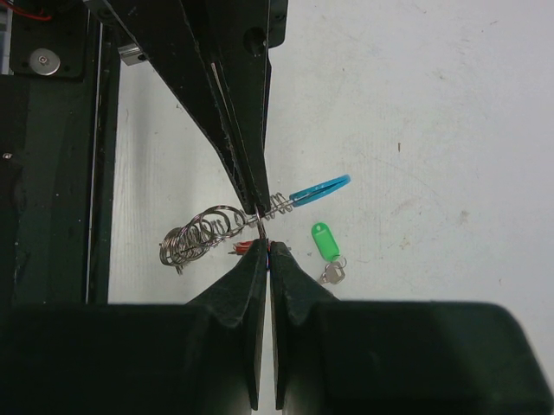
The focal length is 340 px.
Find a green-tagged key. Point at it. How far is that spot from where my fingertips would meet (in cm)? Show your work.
Where the fingertips would meet: at (268, 249), depth ≈ 14.9 cm
Green-tagged key: at (327, 246), depth ≈ 40.8 cm
Ahead = object depth - fingertip depth = 40.8 - 14.9 = 25.9 cm
Right of the fingertips ≈ 6.6 cm
Down from the fingertips ≈ 3.0 cm
Total distance = sqrt(ahead^2 + right^2 + down^2) = sqrt(25.9^2 + 6.6^2 + 3.0^2) = 26.9 cm
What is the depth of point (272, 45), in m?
0.171
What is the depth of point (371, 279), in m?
0.420
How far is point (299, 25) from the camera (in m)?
0.432
